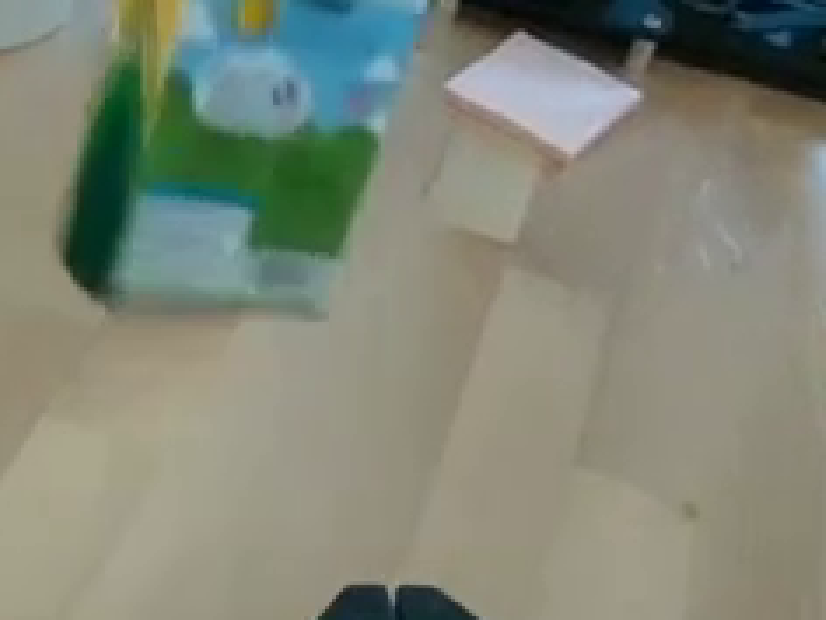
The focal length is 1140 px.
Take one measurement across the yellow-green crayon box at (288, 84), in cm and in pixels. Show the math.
True size ≈ 7.2 cm
Endpoints: (117, 39), (391, 111)
Size in the image = √((391 − 117)² + (111 − 39)²) = 283 px
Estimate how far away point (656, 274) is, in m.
0.50
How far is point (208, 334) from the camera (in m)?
0.45
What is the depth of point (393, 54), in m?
0.28
